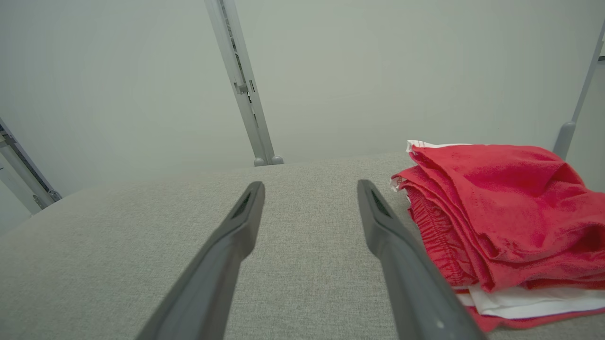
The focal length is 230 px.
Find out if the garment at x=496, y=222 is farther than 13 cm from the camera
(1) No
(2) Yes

(2) Yes

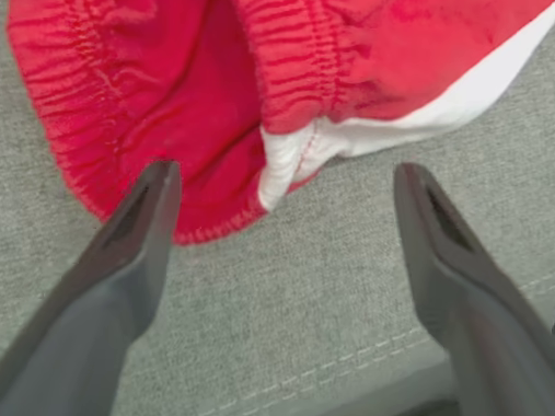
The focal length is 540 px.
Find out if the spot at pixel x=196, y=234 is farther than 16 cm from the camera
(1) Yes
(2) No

(2) No

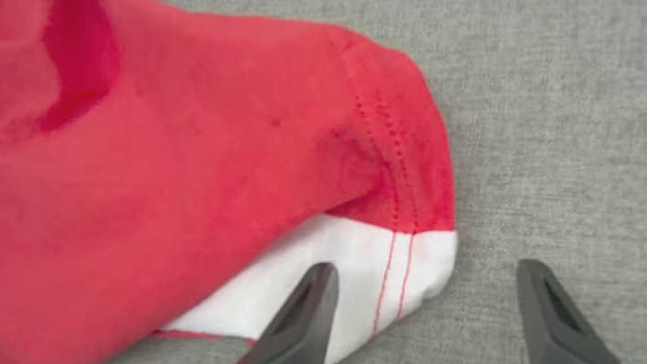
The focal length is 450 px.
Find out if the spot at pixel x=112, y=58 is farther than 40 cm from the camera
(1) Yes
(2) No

(2) No

